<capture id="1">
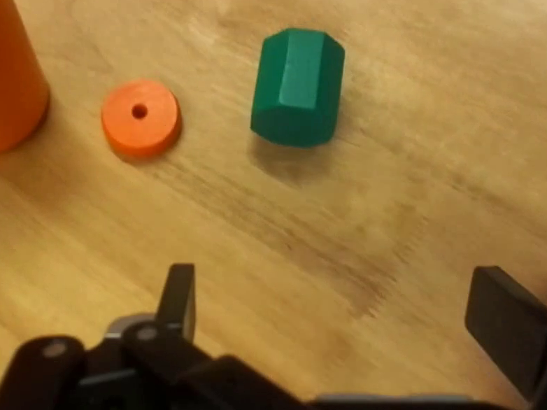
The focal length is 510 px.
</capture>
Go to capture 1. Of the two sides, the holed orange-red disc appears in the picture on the left.
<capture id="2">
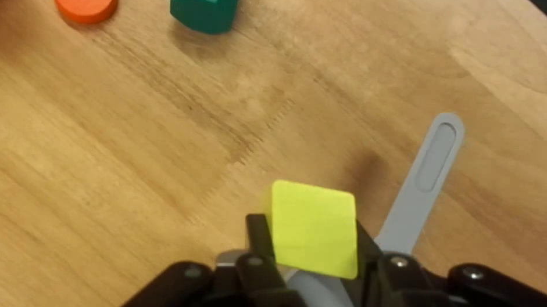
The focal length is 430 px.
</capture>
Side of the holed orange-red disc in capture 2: left.
